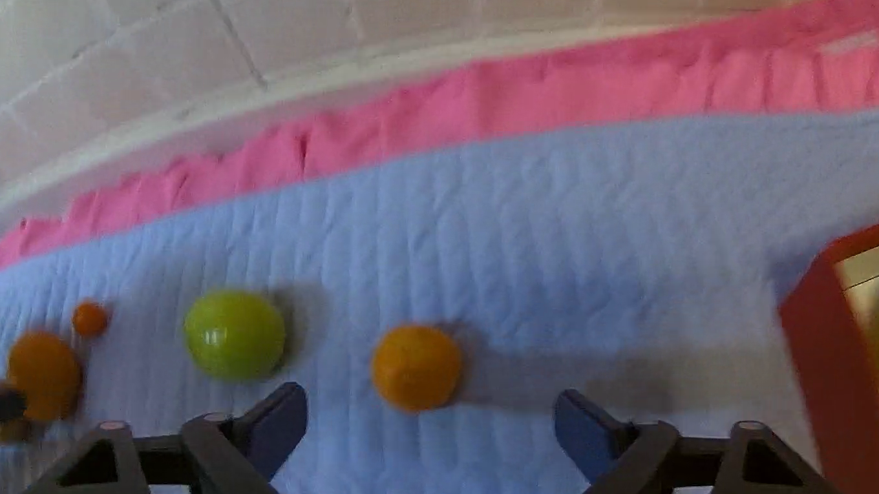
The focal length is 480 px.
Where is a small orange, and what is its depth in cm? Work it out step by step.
Position in the image: (416, 367)
Opposite edges: (372, 364), (463, 374)
Size in the image = sqrt((463 - 372)^2 + (374 - 364)^2) = 92 px
Real size: about 3.8 cm
Depth = focal length * real size / size in the image = 480 * 3.8 / 92 = 19.8 cm
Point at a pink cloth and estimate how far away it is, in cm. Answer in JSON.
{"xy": [560, 93], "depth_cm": 26.4}
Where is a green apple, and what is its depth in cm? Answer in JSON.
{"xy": [235, 335], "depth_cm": 20.2}
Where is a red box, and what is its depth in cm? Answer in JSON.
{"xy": [832, 338], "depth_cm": 14.0}
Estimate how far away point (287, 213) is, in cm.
26.8
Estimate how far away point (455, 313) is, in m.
0.222
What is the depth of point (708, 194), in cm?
22.3
